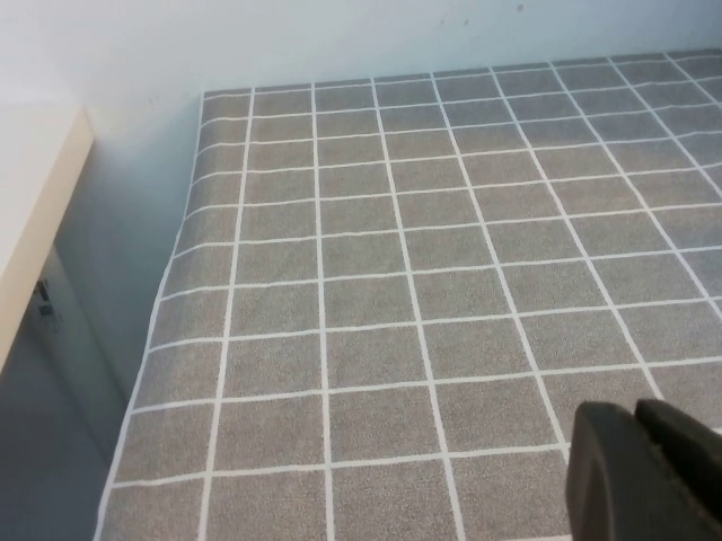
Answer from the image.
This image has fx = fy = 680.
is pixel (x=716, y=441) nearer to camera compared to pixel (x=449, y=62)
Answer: yes
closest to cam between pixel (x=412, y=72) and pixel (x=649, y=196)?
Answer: pixel (x=649, y=196)
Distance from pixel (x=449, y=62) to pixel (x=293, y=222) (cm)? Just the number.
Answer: 22.9
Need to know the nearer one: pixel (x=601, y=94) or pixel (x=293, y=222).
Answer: pixel (x=293, y=222)
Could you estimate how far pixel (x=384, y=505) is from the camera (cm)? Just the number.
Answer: 27.7
